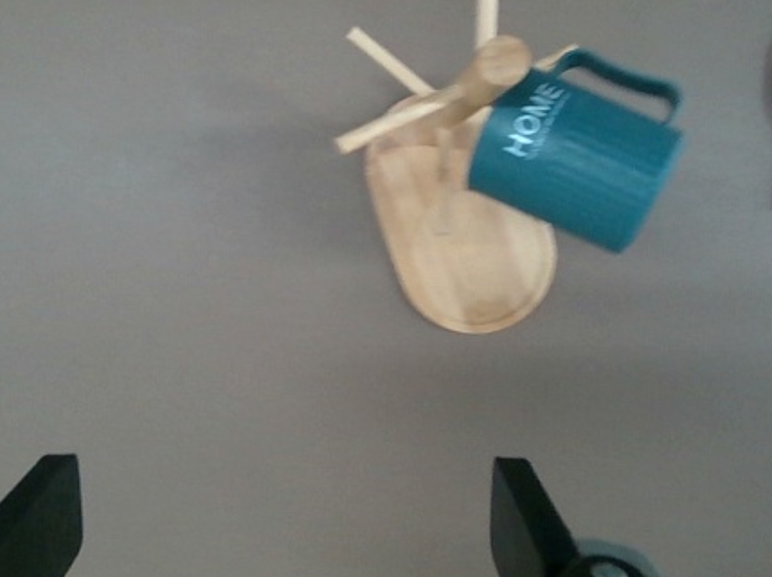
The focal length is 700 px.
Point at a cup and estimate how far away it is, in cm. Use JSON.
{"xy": [565, 155], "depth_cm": 37.1}
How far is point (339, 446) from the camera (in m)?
0.630
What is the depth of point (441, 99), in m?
0.379
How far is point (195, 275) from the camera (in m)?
0.626
